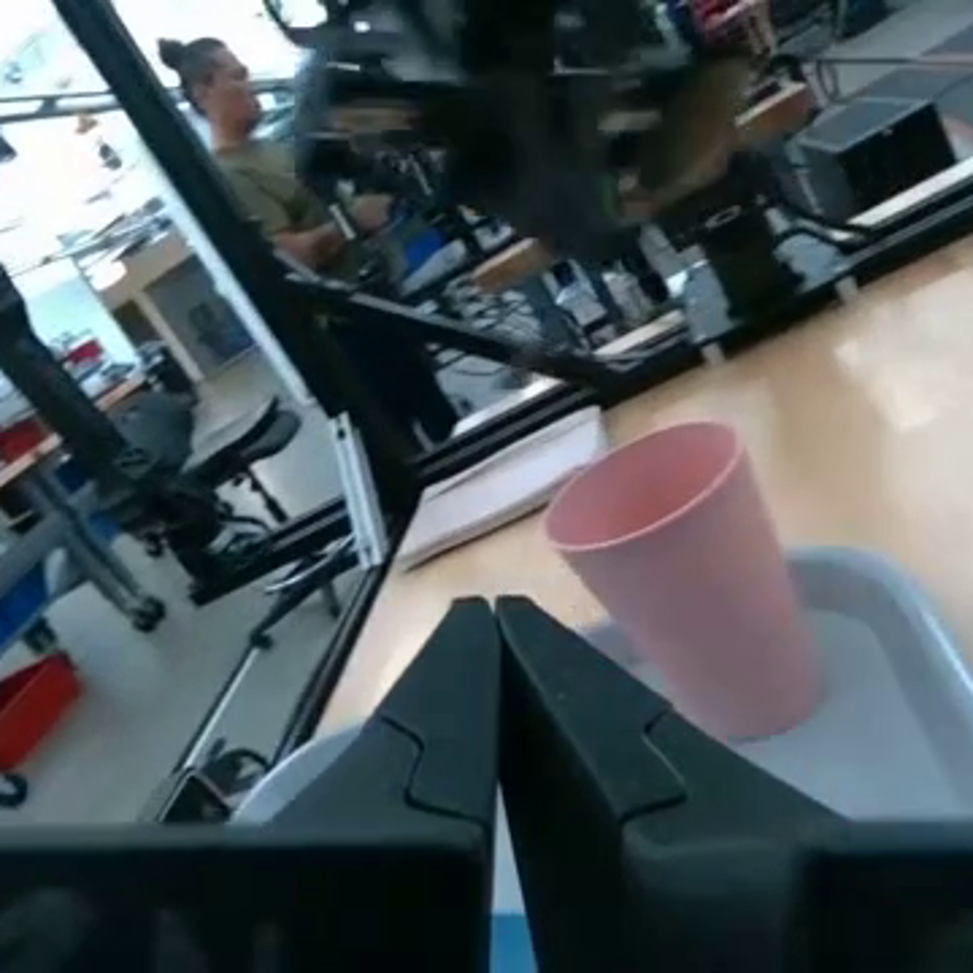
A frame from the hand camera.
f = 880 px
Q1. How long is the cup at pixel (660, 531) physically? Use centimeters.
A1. Approximately 12.3 centimeters.

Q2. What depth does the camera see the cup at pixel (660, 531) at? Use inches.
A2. Somewhere near 11.5 inches.

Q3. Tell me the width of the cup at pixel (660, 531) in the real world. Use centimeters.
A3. About 6.3 centimeters across.

